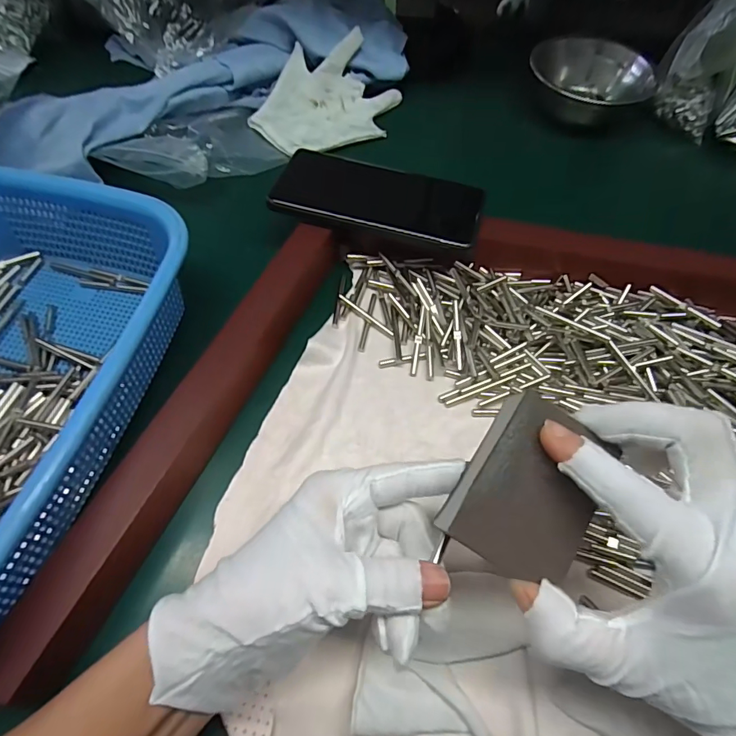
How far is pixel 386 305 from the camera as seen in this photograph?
1.160ft

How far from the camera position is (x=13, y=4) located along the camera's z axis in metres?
0.47

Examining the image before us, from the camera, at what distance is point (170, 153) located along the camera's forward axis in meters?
0.38

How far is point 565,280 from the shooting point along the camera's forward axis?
0.35 meters

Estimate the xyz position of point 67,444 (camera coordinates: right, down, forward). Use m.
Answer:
(-0.141, 0.036, 0.212)

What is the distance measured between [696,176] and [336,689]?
0.58 metres

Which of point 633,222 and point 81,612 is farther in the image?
point 633,222

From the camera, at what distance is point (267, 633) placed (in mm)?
171

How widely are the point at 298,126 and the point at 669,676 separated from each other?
1.634 feet

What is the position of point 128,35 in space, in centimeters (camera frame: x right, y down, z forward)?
(-24.1, -33.6, 45.5)

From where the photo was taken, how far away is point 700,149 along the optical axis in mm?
476

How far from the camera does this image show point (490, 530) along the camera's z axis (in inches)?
7.00

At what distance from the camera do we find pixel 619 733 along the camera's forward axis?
8.43 inches

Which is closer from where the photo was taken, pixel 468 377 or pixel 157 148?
pixel 468 377

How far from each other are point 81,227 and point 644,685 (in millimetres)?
410

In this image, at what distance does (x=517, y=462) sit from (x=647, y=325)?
0.22 metres

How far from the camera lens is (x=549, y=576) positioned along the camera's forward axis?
175 millimetres

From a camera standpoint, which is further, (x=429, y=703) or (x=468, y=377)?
(x=468, y=377)

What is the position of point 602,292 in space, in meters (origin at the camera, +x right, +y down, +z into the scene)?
(0.179, -0.057, 0.345)

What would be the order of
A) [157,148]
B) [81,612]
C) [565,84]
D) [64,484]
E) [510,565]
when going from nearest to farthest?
[510,565] → [81,612] → [64,484] → [157,148] → [565,84]

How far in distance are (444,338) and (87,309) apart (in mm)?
267

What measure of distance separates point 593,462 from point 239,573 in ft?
0.48

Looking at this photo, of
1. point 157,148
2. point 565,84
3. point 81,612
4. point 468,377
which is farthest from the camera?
point 565,84
